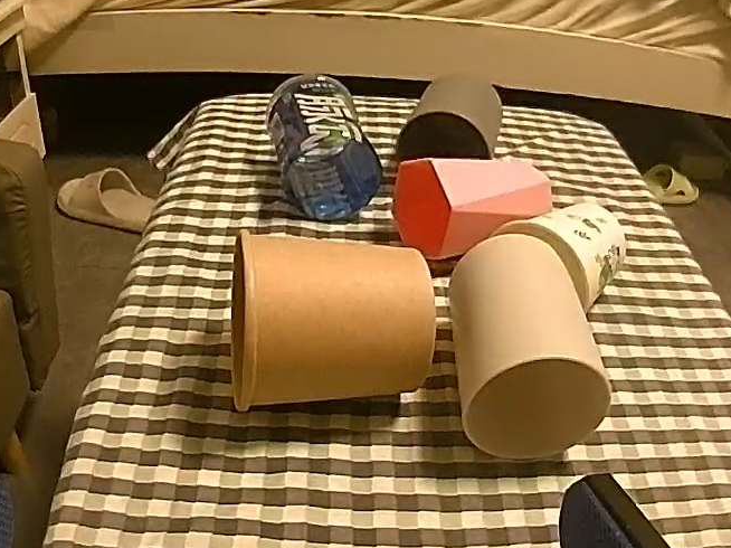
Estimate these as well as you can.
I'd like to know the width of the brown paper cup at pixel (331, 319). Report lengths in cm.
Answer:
9.1 cm.
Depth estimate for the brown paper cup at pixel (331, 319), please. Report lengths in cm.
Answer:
29.5 cm.
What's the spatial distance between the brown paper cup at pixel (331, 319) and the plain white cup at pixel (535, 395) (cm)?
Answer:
9.7 cm.
